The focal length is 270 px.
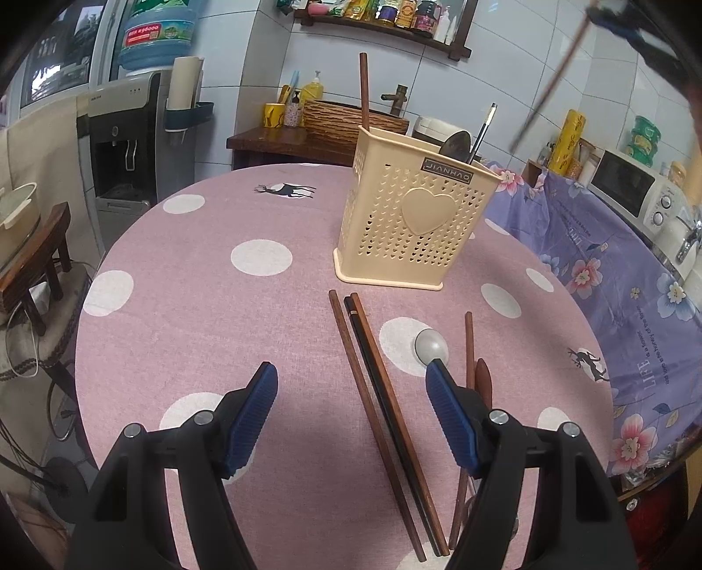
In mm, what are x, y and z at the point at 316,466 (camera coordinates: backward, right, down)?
(-149, -23, 113)

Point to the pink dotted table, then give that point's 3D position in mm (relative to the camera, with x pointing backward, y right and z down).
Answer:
(219, 315), at (-220, -118, 19)

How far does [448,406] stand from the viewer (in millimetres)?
86

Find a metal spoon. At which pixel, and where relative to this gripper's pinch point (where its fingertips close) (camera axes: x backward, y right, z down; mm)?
(431, 346), offset (-103, 73, 12)

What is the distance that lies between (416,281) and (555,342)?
0.233 metres

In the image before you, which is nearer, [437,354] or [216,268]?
[437,354]

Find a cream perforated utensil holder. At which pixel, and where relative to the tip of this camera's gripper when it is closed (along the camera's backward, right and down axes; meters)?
(412, 219), offset (-0.115, 0.058, -0.106)

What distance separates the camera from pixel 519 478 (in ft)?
0.148

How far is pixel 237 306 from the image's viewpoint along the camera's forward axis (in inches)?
9.18

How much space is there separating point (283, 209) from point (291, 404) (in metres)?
0.302

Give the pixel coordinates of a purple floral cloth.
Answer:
[613,280]

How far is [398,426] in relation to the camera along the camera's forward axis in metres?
0.179

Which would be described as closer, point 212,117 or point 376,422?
point 376,422

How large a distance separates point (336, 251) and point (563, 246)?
0.978m

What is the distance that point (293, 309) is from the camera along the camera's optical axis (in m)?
0.247

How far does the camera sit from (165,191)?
27.31 inches

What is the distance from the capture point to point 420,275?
11.91 inches

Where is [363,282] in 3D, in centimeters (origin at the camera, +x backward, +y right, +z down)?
(-29.5, 1.4, -1.3)

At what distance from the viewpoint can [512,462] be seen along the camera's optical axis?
0.166 ft

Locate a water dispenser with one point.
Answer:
(127, 145)

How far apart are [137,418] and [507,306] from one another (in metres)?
0.435

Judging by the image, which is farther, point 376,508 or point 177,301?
point 177,301
